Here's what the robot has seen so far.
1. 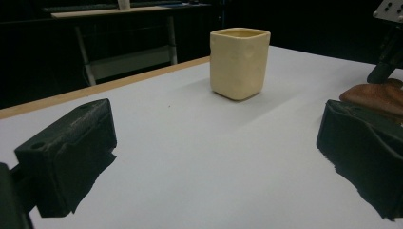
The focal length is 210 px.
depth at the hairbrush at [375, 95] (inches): 11.6
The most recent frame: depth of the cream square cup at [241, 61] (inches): 12.8
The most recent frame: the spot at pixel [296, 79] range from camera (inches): 17.9
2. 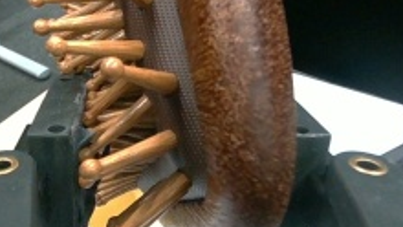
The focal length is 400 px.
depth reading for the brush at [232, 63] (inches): 2.7
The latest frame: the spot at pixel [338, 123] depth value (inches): 20.6
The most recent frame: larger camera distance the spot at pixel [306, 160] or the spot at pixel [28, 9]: spot at pixel [28, 9]
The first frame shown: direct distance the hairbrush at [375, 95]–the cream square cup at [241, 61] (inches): 7.9
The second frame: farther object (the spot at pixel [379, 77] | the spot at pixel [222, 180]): spot at pixel [379, 77]
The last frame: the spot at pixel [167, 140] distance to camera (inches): 3.4
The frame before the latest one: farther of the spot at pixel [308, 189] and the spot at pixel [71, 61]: spot at pixel [71, 61]
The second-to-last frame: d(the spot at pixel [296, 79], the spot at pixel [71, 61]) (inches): 63.3
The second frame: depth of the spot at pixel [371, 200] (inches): 2.9
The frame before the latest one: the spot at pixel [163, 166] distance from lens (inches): 9.4
